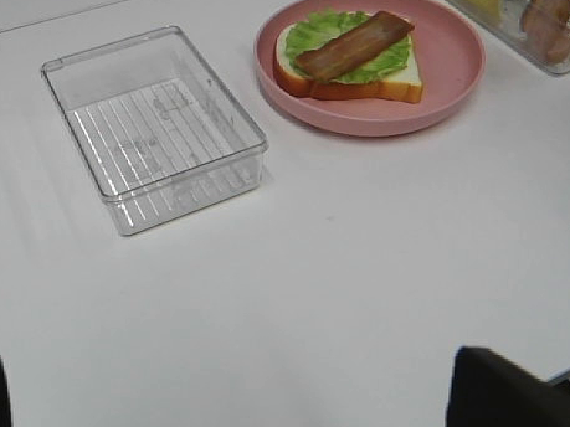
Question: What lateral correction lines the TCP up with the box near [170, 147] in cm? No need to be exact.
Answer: 4 left

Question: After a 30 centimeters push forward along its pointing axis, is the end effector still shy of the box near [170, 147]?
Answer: yes

